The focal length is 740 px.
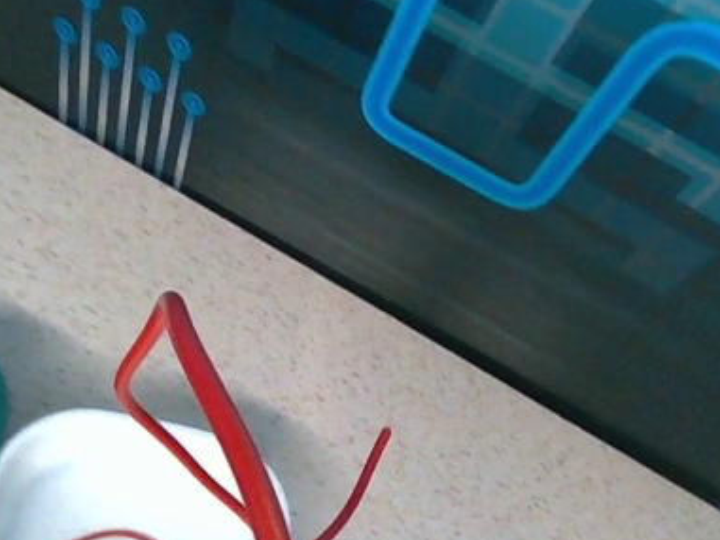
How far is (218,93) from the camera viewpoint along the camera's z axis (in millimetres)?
516

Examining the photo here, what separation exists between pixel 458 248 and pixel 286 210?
0.437ft

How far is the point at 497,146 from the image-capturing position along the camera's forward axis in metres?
0.460

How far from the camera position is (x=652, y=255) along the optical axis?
46.7 cm

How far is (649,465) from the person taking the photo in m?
0.592

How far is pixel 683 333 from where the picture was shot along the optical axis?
49.6cm

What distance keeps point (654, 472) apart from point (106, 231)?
46.5 cm

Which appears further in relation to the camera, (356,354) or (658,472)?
(658,472)

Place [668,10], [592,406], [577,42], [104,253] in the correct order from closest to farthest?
[668,10] → [577,42] → [104,253] → [592,406]

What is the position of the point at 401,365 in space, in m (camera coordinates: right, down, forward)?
(0.031, 0.073, 0.563)

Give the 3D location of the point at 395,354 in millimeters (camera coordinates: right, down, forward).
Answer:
(27, 65, 568)

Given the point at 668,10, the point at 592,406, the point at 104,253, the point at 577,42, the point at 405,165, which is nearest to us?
the point at 668,10

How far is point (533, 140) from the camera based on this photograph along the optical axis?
0.449m

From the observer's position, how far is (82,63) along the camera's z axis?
546mm

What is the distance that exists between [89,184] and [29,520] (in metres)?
0.269

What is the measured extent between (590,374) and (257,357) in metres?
0.243

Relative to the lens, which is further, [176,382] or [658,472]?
[658,472]

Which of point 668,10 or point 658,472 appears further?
point 658,472

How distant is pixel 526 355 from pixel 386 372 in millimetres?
106

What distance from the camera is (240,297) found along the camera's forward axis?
55.1 centimetres

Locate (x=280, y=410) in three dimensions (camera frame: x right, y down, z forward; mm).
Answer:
(-56, 98, 508)

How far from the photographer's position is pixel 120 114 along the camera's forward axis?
56.7 centimetres

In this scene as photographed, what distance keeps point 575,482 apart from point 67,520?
361mm
